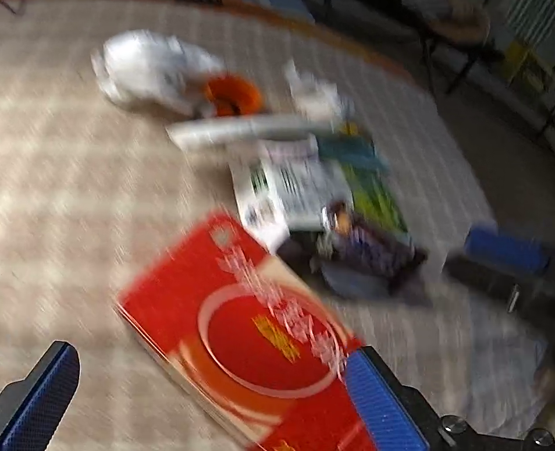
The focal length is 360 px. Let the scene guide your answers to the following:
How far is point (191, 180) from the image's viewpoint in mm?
259

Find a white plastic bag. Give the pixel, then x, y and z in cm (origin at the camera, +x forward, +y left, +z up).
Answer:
(149,68), at (23.0, 8.7, 11.5)

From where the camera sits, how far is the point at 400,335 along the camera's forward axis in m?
0.310

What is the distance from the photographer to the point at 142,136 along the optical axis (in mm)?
262

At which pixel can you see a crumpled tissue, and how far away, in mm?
[316, 95], 342 mm

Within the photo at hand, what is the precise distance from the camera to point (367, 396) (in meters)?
0.096

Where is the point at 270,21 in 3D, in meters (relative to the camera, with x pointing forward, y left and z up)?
(0.555, -0.003, 0.355)

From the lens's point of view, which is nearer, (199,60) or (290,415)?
(290,415)

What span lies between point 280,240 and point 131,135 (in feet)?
0.464

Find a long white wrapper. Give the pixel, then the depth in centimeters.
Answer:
(242, 133), 24.3 centimeters

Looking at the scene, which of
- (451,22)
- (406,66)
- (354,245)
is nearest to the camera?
(354,245)

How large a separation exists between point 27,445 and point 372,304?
0.293 m

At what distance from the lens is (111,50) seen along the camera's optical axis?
0.230 metres

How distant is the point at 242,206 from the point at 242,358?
0.116 m

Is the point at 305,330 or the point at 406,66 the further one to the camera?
the point at 406,66

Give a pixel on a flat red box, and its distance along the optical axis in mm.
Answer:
(248, 341), 188 mm

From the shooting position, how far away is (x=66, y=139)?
0.762ft

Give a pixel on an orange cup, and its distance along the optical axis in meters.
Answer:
(231, 92), 0.301 meters

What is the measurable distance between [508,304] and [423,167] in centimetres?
34.1

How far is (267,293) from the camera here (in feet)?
0.682

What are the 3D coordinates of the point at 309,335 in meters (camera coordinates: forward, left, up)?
(0.204, -0.020, -0.064)

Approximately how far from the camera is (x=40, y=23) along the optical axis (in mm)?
307
